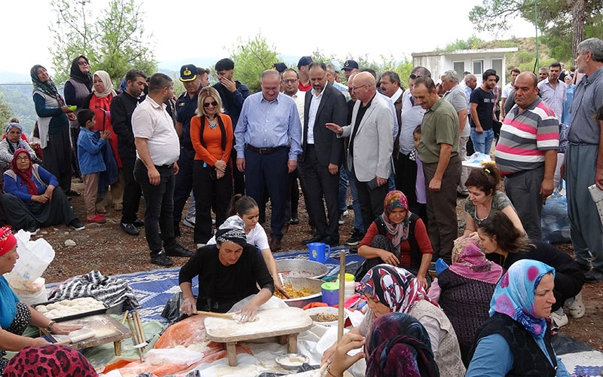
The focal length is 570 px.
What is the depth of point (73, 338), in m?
3.434
